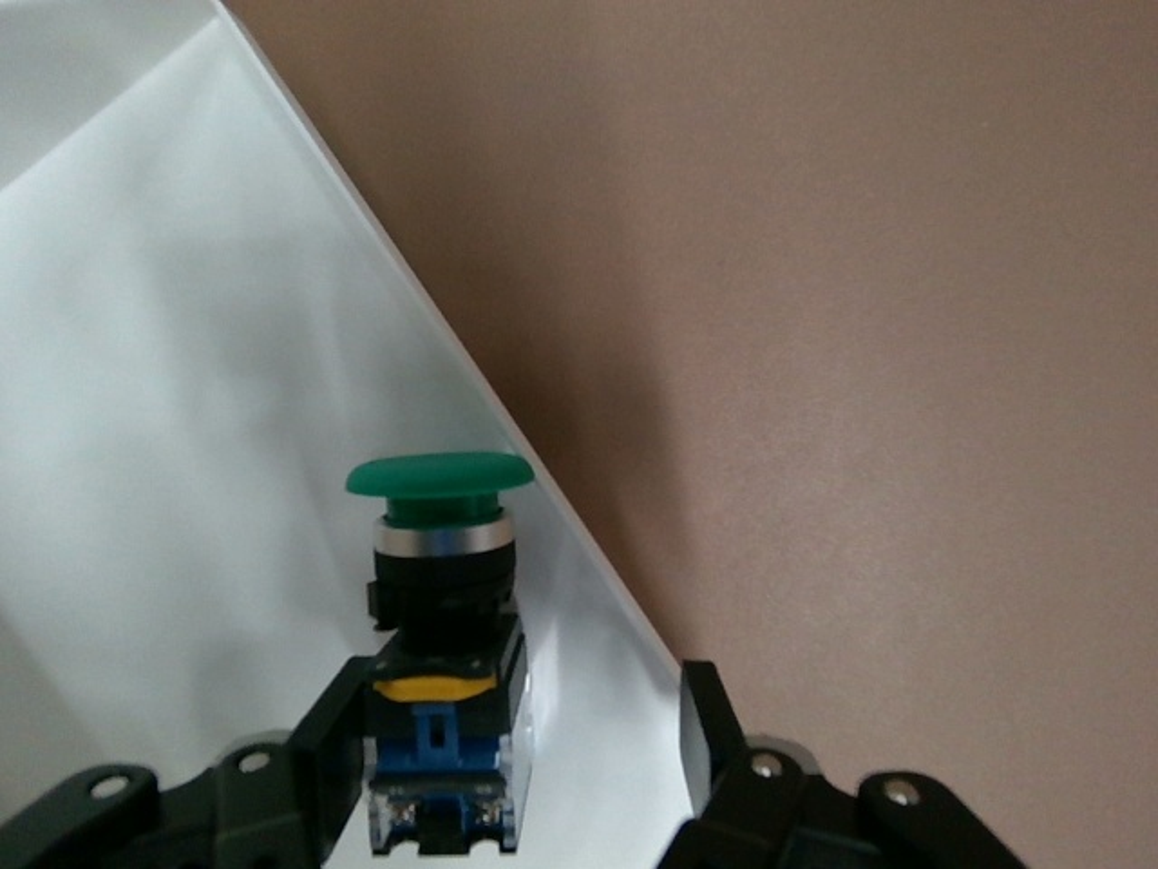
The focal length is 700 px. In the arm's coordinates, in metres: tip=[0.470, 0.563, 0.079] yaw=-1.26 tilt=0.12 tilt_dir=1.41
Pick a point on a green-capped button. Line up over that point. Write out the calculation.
Green-capped button: pixel (438, 634)
Spot straight below the gripper: (537, 692)
Offset right in the image: about -0.016 m
Offset up in the image: about 0.021 m
Image right, in the arm's axes = (cos(yaw), sin(yaw)) = (cos(-1.26), sin(-1.26)) = (0.306, -0.952)
Image up, in the arm's axes = (-sin(yaw), cos(yaw)) = (0.952, 0.306)
Move = offset right * image right + offset up * image up = -0.016 * (0.306, -0.952) + 0.021 * (0.952, 0.306) = (0.015, 0.022) m
New position = tip + move = (0.470, 0.563) + (0.015, 0.022) = (0.485, 0.585) m
Distance to move = sqrt(0.015^2 + 0.022^2) = 0.027 m
Lined up already (within 0.02 m)? 0.027 >= 0.02, so no
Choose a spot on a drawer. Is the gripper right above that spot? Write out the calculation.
Drawer: pixel (180, 419)
Spot straight below the gripper: (537, 692)
Offset right in the image: about -0.092 m
Offset up in the image: about 0.064 m
Image right, in the arm's axes = (cos(yaw), sin(yaw)) = (cos(-1.26), sin(-1.26)) = (0.306, -0.952)
Image up, in the arm's axes = (-sin(yaw), cos(yaw)) = (0.952, 0.306)
Move = offset right * image right + offset up * image up = -0.092 * (0.306, -0.952) + 0.064 * (0.952, 0.306) = (0.033, 0.107) m
New position = tip + move = (0.470, 0.563) + (0.033, 0.107) = (0.503, 0.670) m
Distance to move = sqrt(0.033^2 + 0.107^2) = 0.112 m
Lined up (within 0.02 m)? 0.112 >= 0.02, so no
